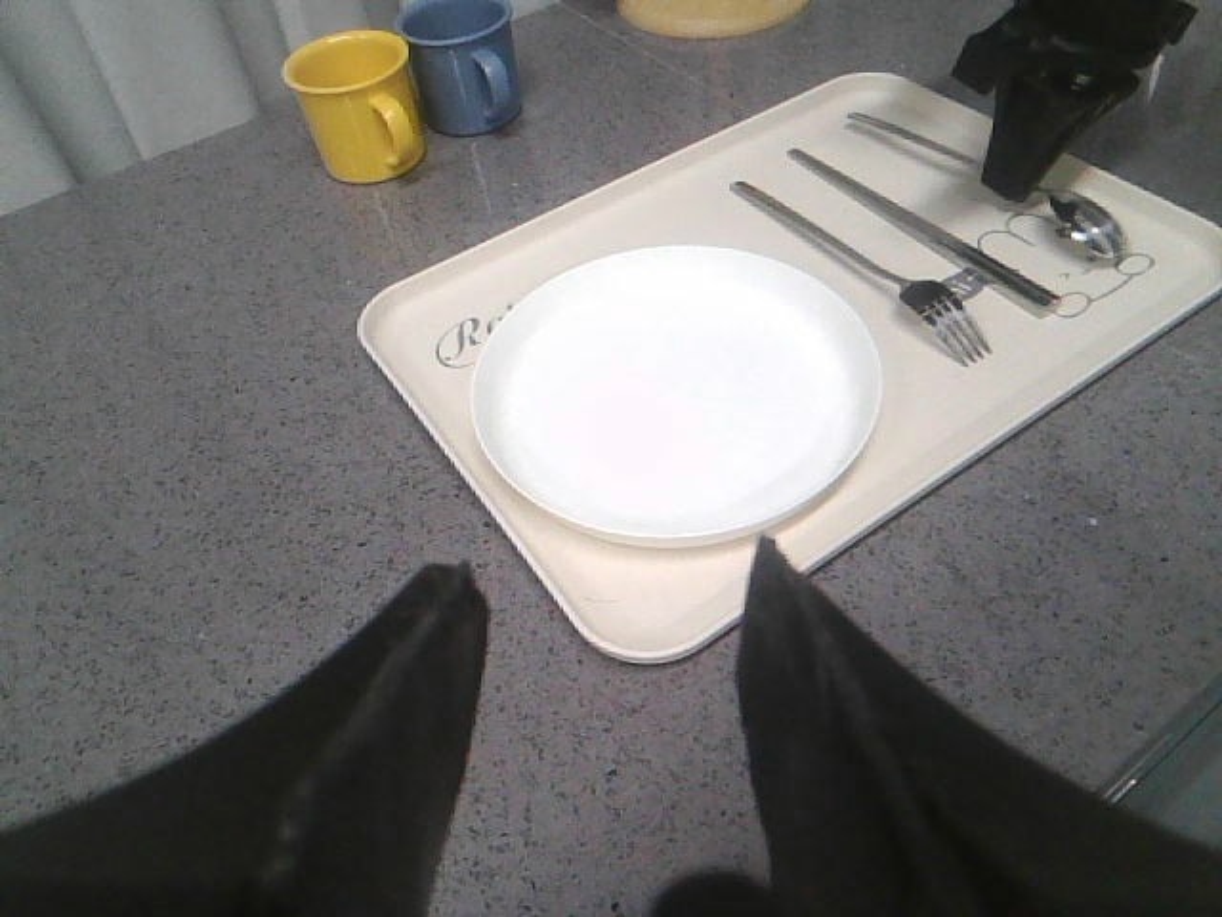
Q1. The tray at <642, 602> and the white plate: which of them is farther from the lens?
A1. the white plate

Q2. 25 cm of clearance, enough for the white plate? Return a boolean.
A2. true

